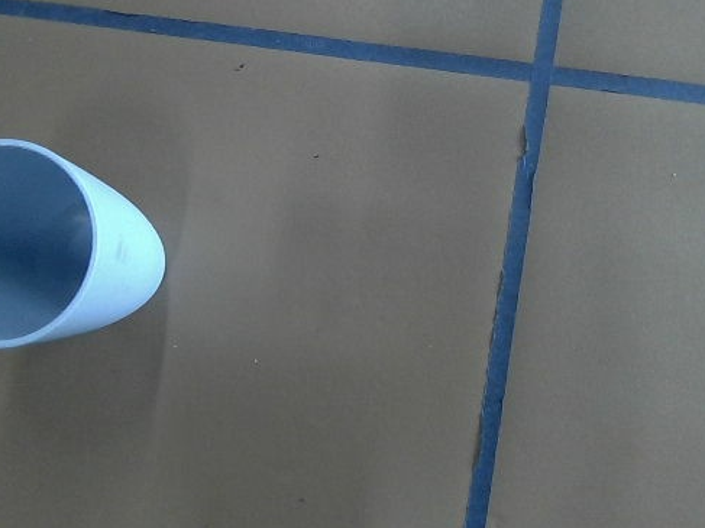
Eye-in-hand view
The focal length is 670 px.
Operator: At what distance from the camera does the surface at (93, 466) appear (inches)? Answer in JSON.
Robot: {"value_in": 13.7}
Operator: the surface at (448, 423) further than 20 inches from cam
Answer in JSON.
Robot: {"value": false}
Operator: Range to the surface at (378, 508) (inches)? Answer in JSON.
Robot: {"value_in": 13.2}
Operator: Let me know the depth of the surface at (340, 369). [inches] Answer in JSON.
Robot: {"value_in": 13.5}
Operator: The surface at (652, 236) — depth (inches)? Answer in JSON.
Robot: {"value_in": 13.2}
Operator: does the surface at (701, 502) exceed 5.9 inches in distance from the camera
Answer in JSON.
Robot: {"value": true}
